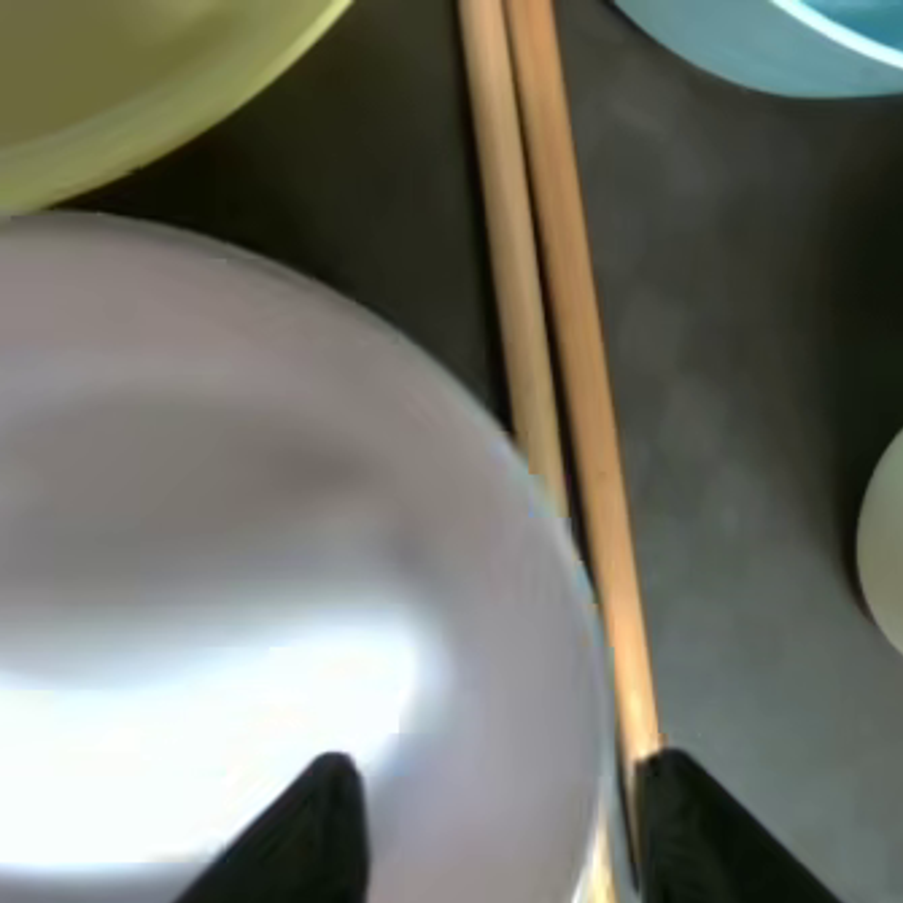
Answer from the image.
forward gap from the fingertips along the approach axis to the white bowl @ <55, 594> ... 3.1cm
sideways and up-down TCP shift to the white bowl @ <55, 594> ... left: 5.9cm, up: 0.6cm
